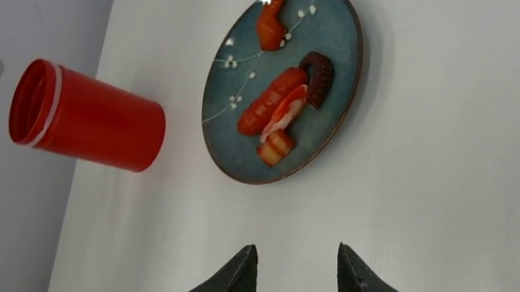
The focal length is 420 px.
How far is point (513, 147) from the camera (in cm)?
29.0
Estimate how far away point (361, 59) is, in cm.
35.1
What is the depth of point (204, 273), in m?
0.465
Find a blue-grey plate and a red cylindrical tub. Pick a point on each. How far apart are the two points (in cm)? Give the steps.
Blue-grey plate: at (318, 15), depth ~ 40.6 cm
Red cylindrical tub: at (65, 112), depth ~ 46.5 cm
Gap in the image plane ~ 29.5 cm
Depth gap = 46.5 - 40.6 = 5.9 cm
Distance = sqrt(gap in the image plane**2 + depth gap**2) = sqrt(29.5**2 + 5.9**2) = 30.1 cm
